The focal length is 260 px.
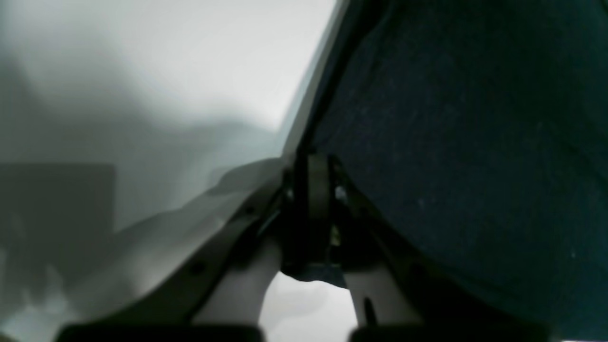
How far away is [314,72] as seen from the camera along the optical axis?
0.442 ft

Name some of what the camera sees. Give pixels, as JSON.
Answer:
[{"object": "dark cloth", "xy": [466, 143]}]

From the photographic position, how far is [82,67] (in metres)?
0.11

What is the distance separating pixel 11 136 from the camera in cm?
10.5

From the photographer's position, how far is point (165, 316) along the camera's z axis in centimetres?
4.9
